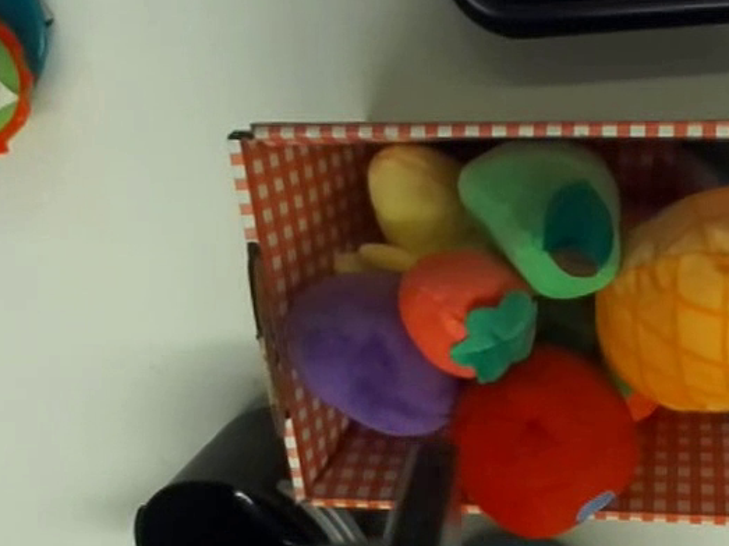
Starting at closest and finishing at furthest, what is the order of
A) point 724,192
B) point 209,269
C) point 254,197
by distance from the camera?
point 724,192, point 254,197, point 209,269

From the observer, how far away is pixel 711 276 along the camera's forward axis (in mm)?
352

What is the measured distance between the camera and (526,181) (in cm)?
39.2

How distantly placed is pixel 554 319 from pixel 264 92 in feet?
0.627

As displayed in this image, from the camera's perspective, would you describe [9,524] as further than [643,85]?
Yes

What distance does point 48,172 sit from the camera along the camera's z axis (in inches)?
22.85

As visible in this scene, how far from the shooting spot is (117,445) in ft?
2.087

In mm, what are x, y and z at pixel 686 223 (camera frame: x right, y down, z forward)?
(118, -19, 366)

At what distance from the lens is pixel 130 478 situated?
2.110ft

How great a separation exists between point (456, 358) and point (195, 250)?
221mm

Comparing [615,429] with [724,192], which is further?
[615,429]

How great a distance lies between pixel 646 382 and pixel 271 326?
15.8 centimetres

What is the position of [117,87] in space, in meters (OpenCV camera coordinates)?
(-0.121, -0.093, 0.551)

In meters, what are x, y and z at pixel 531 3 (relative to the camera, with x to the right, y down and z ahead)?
(0.073, -0.117, 0.447)

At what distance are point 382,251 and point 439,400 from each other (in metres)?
0.077

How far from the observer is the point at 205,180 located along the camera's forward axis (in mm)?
555

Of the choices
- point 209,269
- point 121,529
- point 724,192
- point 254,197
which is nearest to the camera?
point 724,192

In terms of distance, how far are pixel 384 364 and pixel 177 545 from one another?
207 millimetres

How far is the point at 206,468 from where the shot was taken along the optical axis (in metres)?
0.526

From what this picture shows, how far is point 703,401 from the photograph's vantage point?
14.84 inches

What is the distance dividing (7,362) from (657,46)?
41.3cm

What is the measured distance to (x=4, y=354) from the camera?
0.634 m

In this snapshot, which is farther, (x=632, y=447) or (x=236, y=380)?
(x=236, y=380)
